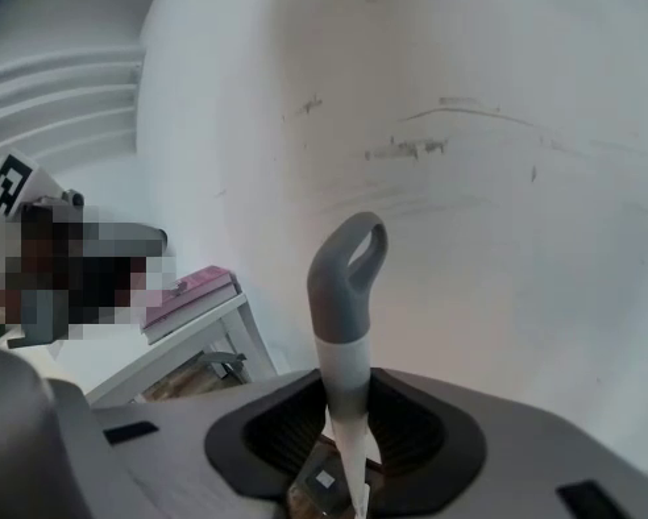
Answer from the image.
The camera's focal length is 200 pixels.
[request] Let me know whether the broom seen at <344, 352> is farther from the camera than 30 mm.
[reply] Yes
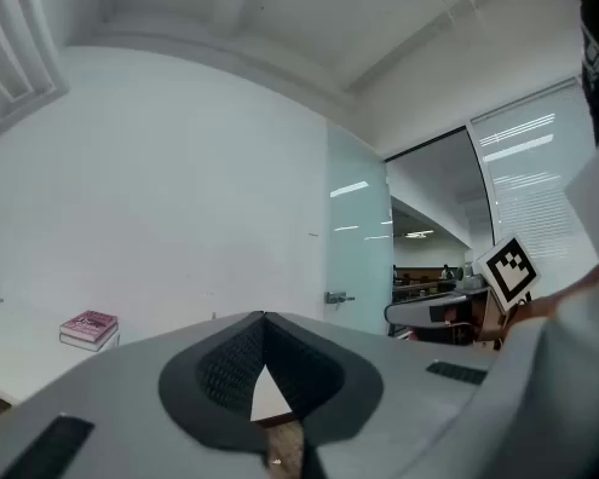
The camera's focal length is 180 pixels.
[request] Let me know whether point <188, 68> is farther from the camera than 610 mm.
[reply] Yes
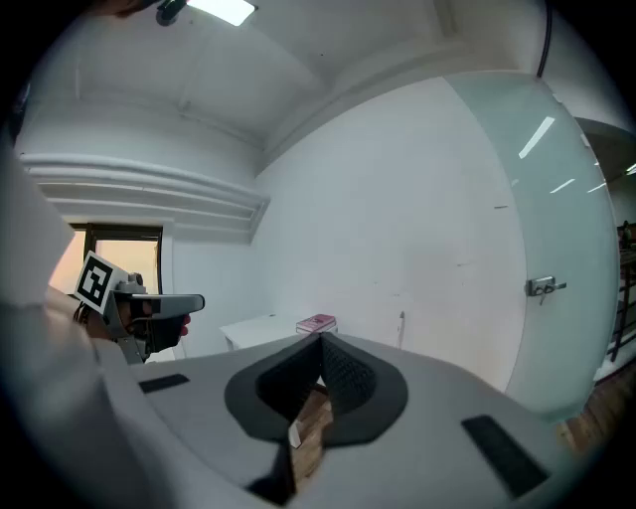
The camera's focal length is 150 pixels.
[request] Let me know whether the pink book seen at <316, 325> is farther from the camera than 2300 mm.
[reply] No
